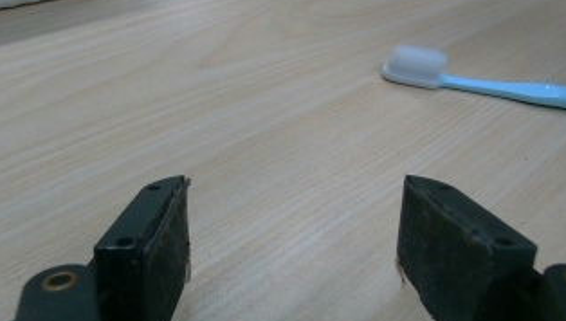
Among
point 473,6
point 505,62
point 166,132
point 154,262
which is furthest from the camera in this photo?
point 473,6

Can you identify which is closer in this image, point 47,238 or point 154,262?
point 154,262

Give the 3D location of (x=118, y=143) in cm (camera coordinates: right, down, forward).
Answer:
(-6.4, -0.7, 14.9)

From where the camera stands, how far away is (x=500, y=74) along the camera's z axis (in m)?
0.22

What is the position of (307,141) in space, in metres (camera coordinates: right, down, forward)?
(0.010, -0.008, 0.165)

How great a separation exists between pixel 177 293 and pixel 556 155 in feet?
0.58

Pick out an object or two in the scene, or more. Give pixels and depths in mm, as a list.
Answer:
- toothbrush (512, 92): 206 mm

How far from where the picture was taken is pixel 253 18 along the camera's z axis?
229mm

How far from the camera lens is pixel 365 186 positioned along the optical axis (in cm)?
15.3

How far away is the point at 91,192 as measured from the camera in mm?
132

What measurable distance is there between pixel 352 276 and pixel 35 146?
0.12 metres

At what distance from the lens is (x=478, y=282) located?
0.07 m

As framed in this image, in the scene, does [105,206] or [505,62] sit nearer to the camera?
[105,206]

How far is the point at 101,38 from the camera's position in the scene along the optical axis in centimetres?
19.5

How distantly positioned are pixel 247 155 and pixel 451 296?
94mm

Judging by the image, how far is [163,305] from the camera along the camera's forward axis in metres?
0.07

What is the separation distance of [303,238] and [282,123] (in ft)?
0.19

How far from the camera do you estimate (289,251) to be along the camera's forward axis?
5.05 inches
